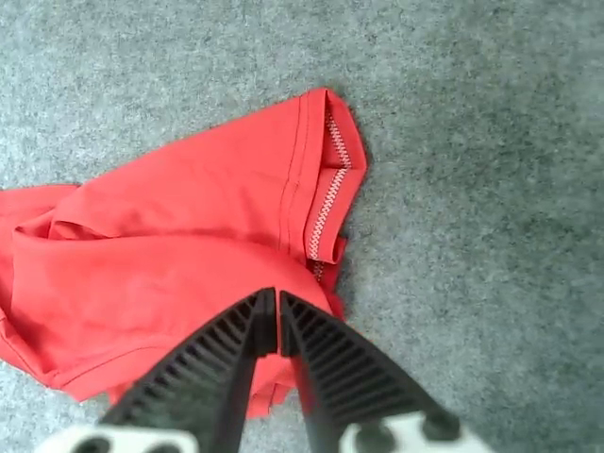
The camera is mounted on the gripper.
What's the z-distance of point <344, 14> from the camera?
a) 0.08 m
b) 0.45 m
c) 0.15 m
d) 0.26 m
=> d
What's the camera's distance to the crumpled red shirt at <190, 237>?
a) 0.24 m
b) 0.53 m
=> a
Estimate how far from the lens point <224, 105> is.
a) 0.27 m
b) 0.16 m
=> a
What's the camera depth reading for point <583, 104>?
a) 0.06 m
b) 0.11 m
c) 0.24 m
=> c
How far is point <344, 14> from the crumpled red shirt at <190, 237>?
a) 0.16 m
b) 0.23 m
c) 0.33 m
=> a
